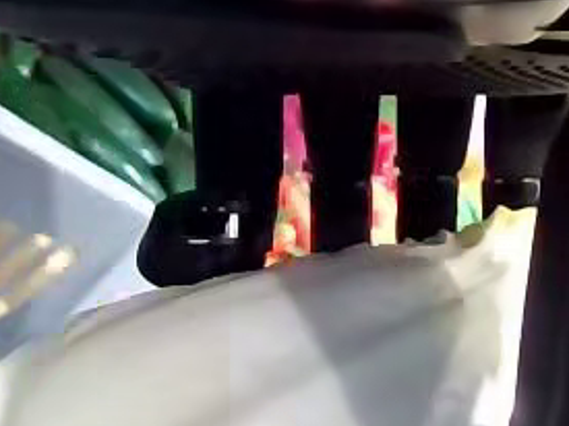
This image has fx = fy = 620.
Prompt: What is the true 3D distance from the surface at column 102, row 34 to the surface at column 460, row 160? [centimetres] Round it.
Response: I get 8 cm.

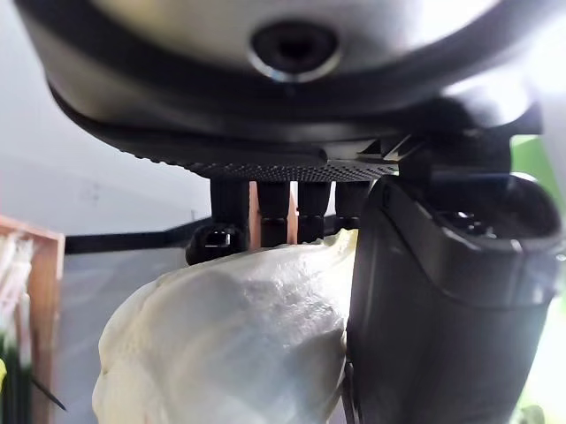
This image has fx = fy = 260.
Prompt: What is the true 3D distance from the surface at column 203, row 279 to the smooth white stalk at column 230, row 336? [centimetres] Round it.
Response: I get 2 cm.

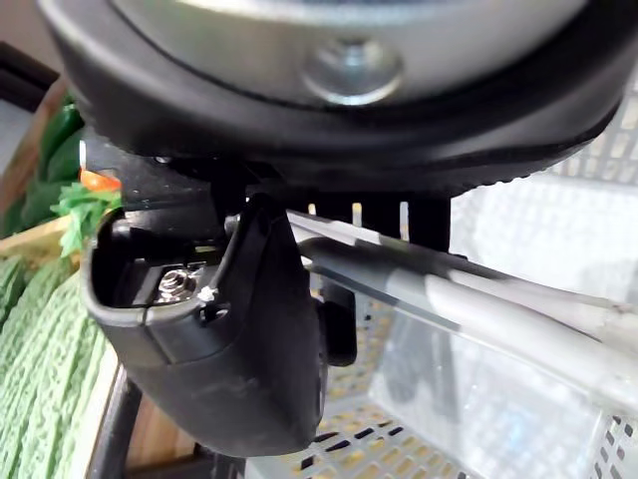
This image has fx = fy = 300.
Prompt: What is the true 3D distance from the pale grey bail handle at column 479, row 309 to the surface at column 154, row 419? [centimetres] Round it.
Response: I get 20 cm.

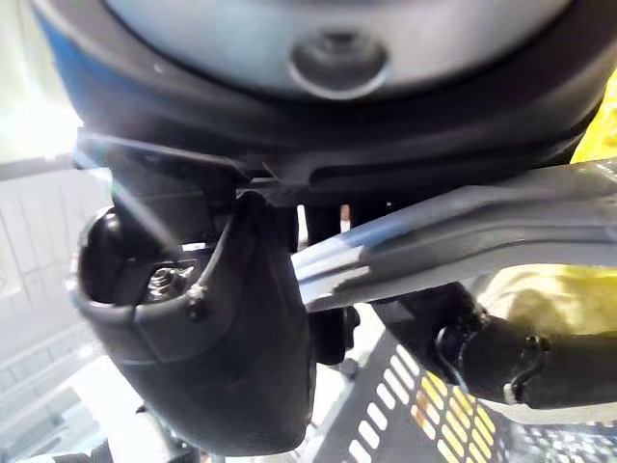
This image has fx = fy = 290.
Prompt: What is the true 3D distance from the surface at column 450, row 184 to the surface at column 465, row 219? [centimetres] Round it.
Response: I get 1 cm.

